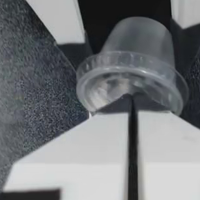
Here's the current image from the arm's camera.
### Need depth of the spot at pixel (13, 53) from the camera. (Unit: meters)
0.197 meters

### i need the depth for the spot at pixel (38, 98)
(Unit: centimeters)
19.2 centimeters

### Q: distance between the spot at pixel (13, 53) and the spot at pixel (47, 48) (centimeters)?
1.6 centimeters

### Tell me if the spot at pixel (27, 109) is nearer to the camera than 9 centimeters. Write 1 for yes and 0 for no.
0

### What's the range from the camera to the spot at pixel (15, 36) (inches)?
7.8 inches

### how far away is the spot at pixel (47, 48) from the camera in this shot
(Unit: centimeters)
19.6 centimeters

